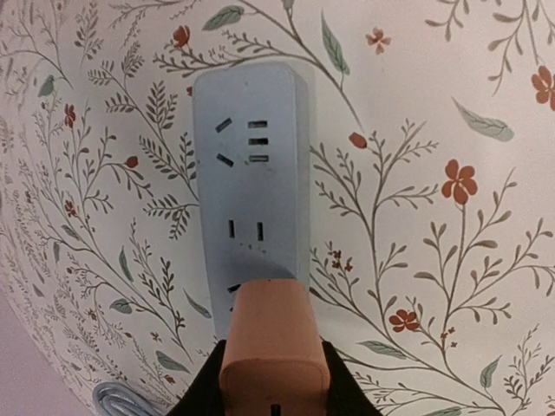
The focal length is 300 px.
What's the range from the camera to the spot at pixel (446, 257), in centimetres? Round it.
Roughly 12 centimetres.
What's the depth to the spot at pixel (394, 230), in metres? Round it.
Roughly 0.12 metres from the viewpoint.
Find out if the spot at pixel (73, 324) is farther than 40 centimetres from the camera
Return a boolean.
false
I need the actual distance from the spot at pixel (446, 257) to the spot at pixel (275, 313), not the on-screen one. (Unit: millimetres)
I'd say 87 millimetres.
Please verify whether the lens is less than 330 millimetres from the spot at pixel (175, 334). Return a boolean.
true
